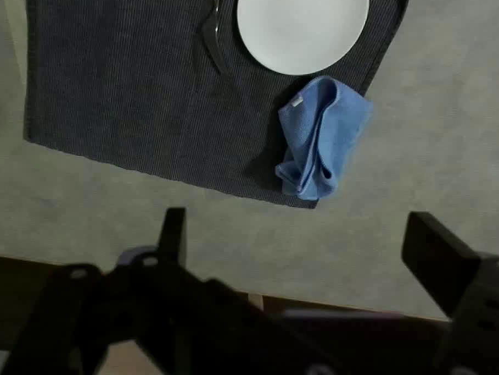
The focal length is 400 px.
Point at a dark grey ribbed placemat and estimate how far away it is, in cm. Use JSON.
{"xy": [134, 106], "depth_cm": 53.3}
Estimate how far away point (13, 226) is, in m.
0.69
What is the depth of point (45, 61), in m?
0.51
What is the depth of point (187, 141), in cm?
55.7
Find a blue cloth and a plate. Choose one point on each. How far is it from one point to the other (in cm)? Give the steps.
Blue cloth: at (325, 115), depth: about 48.0 cm
Plate: at (301, 15), depth: about 44.8 cm
Difference across the image: about 11.2 cm
Depth difference = 48.0 - 44.8 = 3.2 cm
Straight-line distance = sqrt(difference across the image^2 + depth difference^2) = sqrt(11.2^2 + 3.2^2) = 11.6 cm
